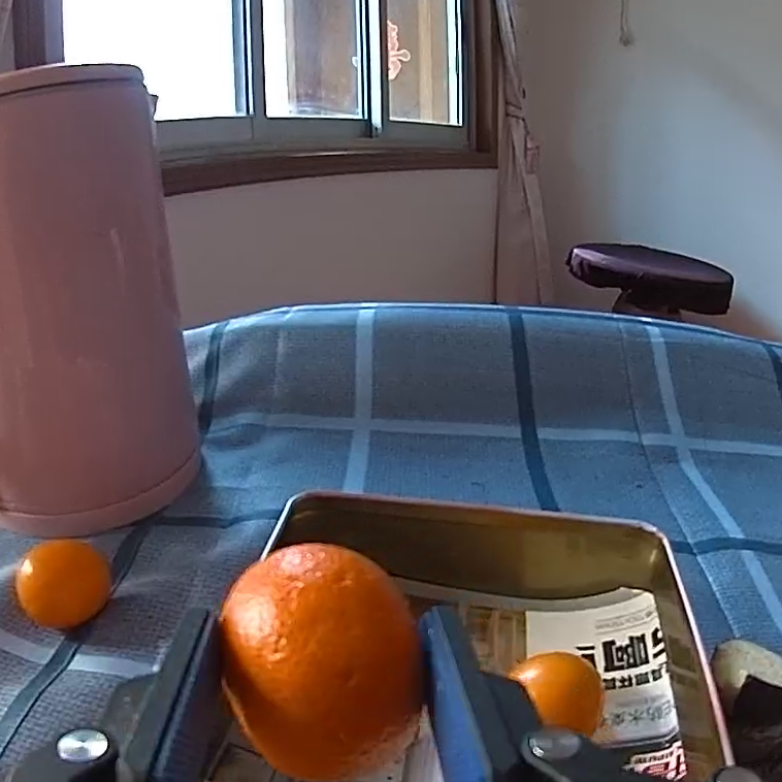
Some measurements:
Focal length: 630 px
width across the small orange fruit located at [323, 655]: 0.035 m.
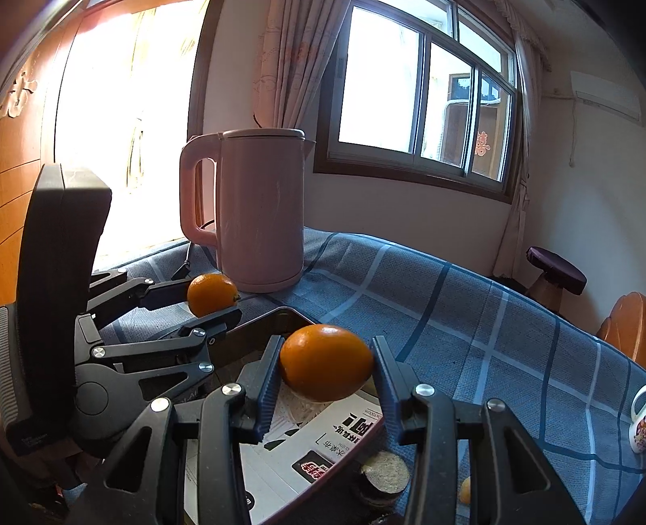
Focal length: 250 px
width across the large orange located at [326, 363]: 0.037 m.
